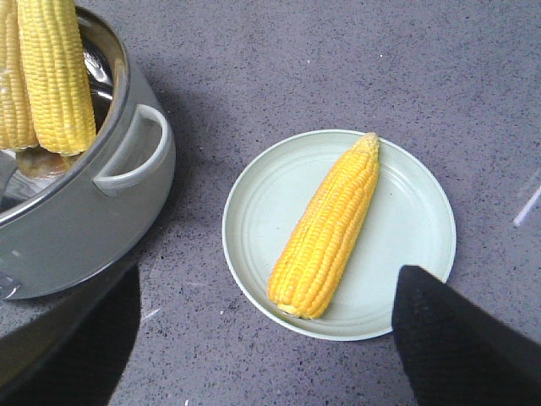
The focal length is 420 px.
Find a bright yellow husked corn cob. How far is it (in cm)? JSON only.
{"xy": [310, 266], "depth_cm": 32.5}
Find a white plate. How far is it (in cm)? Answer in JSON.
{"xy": [408, 228], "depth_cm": 37.1}
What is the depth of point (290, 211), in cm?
39.6
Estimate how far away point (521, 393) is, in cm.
6.6
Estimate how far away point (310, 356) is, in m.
0.338
